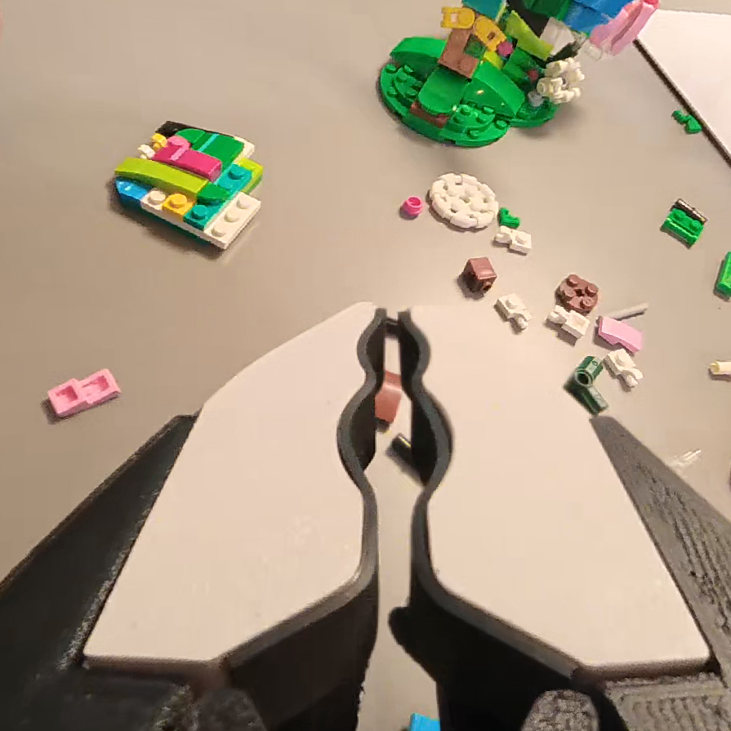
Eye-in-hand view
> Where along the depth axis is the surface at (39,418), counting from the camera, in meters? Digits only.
0.185
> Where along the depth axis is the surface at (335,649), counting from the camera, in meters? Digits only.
0.072
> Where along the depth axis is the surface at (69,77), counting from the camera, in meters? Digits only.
0.258
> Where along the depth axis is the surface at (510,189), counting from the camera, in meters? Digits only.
0.278
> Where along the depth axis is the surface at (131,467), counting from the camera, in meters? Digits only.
0.090
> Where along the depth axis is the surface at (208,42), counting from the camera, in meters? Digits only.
0.288
